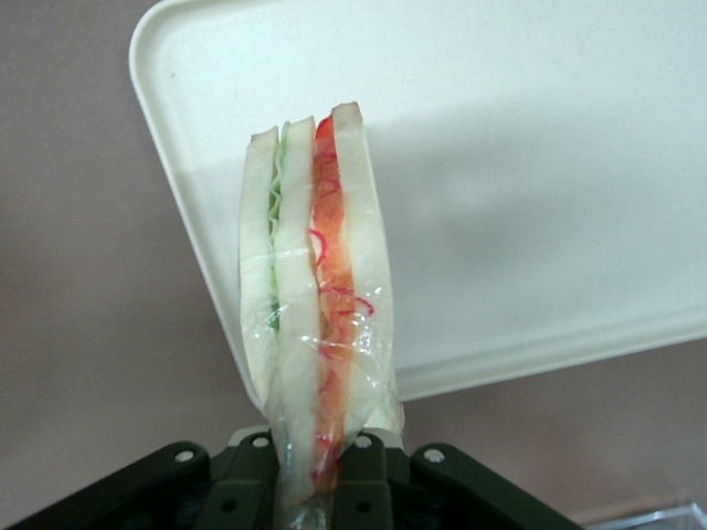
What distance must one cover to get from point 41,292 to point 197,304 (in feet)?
0.32

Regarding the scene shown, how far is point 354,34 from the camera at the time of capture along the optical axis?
0.23 metres

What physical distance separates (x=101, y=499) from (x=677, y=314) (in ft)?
1.18

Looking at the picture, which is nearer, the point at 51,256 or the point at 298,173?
the point at 298,173

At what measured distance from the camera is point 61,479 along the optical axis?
0.33 m

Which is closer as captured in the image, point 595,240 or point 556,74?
point 556,74

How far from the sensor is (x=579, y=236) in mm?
279

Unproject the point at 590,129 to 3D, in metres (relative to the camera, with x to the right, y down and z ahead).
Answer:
(0.140, -0.084, 0.254)

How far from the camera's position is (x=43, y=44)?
0.732ft

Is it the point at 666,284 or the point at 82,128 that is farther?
the point at 666,284

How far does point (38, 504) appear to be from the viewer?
0.34 meters

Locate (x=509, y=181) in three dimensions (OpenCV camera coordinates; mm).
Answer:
(94, -55, 263)

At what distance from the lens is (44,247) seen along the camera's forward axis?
262 millimetres

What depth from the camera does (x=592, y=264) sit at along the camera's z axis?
0.942 feet

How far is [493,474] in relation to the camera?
0.335 ft

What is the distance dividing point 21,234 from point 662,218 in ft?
1.32

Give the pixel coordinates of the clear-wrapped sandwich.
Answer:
(316, 277)

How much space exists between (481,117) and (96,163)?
8.82 inches
